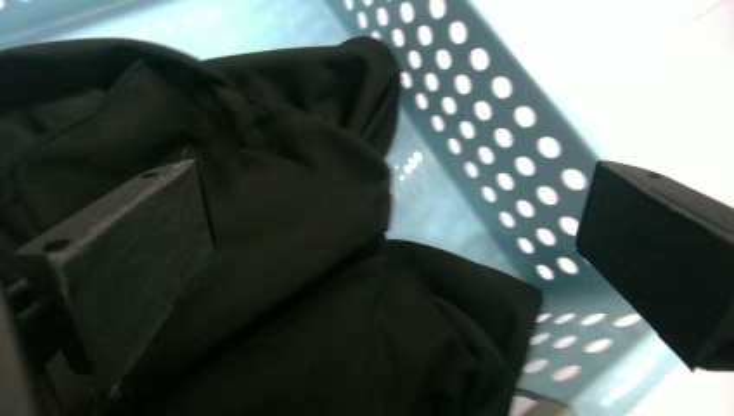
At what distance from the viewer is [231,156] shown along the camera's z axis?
166 millimetres

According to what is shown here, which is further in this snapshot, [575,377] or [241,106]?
[241,106]

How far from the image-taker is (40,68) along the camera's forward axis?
5.77 inches

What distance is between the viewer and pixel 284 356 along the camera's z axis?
101 mm

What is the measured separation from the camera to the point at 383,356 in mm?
104

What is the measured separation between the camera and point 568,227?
15.1 centimetres

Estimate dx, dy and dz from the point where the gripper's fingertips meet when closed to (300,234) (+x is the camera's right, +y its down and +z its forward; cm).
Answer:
(-2.6, 1.3, 1.2)

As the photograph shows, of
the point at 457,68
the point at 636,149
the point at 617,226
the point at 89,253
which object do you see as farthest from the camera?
the point at 636,149

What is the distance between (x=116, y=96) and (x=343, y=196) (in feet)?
0.338

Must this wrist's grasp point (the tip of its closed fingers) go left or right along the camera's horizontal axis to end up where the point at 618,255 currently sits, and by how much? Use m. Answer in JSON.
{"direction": "right", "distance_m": 0.049}

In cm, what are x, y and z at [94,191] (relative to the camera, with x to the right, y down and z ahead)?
(-10.5, -0.6, 14.4)

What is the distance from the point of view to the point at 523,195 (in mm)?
165

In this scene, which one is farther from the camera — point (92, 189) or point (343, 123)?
point (343, 123)

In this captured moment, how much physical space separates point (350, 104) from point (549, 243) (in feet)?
0.358

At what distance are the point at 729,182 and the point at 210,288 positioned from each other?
0.301m

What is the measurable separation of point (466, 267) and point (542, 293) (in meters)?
0.046

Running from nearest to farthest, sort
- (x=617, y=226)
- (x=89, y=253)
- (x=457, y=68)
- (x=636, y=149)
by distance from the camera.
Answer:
(x=89, y=253)
(x=617, y=226)
(x=457, y=68)
(x=636, y=149)

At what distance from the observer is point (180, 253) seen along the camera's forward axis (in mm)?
77

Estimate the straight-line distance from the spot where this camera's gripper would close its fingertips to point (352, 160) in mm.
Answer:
48

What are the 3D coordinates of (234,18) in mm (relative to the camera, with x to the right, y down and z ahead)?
(-80, -114, 224)

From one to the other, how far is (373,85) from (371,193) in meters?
0.062

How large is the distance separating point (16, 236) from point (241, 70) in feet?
0.347

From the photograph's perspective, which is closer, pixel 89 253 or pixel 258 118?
pixel 89 253

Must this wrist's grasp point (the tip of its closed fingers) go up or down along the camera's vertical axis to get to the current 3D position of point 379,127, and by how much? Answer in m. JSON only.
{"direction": "up", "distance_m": 0.035}

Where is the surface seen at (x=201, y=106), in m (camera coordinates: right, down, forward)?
(-0.077, -0.047, 0.173)

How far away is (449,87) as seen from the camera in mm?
174

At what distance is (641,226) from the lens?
0.073 m
